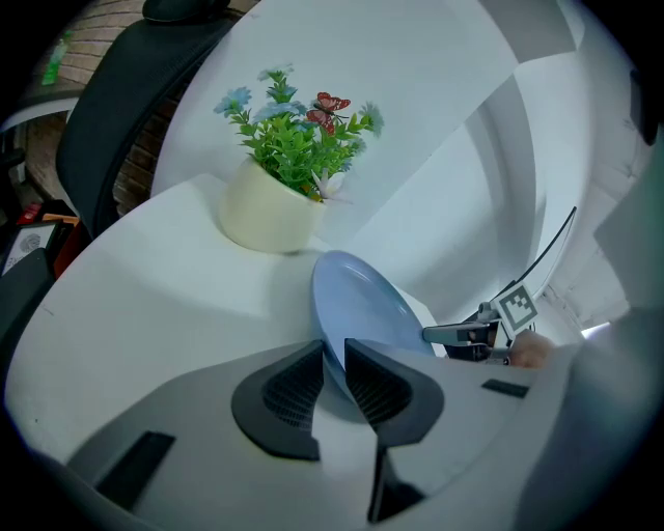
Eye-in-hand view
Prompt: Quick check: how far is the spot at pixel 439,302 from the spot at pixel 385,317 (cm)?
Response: The distance is about 105.6 cm.

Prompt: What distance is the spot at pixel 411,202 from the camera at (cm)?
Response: 49.6 cm.

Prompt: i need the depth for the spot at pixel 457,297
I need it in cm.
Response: That's 102.7 cm.

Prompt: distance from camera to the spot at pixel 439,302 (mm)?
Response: Depth: 1014 mm.

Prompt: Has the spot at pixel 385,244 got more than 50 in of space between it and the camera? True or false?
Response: False

